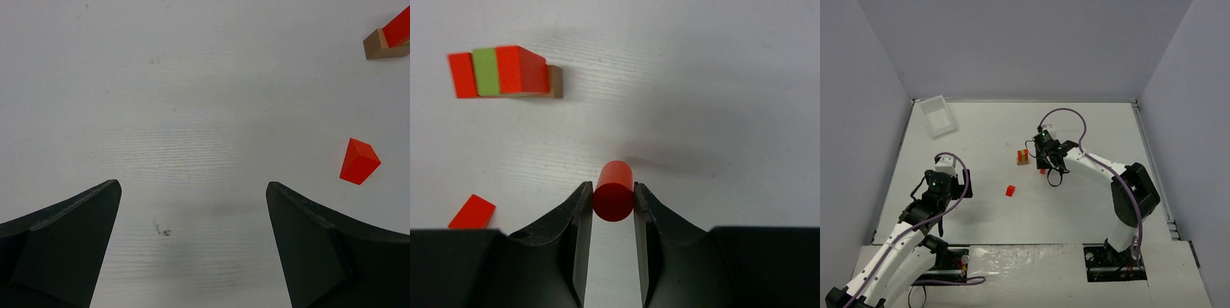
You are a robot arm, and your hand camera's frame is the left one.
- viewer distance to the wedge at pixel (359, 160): 25.7 cm
